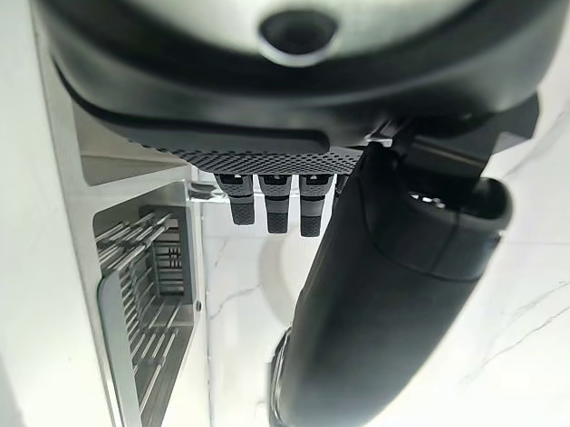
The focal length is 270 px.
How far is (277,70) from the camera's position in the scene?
0.165ft

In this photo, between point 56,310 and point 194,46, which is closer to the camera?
point 194,46

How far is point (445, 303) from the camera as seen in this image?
0.197 feet

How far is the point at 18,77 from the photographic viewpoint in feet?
0.490

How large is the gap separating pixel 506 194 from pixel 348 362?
0.055 metres

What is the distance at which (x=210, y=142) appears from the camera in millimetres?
68

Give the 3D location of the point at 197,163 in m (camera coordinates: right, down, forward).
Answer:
(-0.034, -0.019, 0.109)

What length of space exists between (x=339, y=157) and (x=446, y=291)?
0.059 m

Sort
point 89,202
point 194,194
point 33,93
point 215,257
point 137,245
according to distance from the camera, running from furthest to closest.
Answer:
point 215,257 > point 194,194 > point 137,245 > point 89,202 > point 33,93

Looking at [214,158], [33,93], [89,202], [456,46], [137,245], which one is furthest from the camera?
[137,245]

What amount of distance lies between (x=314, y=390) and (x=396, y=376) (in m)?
0.025

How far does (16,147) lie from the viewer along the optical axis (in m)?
0.149

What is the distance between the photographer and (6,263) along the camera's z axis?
0.471 ft

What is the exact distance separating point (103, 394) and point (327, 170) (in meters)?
0.267

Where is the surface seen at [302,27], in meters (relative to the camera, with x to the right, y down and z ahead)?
(0.003, -0.030, 0.045)

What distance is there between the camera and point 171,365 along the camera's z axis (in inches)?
17.83

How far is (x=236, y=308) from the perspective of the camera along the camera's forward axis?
30.26 inches

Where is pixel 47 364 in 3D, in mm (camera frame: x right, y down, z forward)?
(-145, 93, 170)

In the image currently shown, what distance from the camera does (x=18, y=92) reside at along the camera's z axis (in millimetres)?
150

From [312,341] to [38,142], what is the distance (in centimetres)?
19.0

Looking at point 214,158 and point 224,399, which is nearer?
point 214,158

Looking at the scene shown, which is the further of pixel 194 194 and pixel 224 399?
pixel 224 399

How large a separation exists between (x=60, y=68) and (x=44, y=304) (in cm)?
17.1
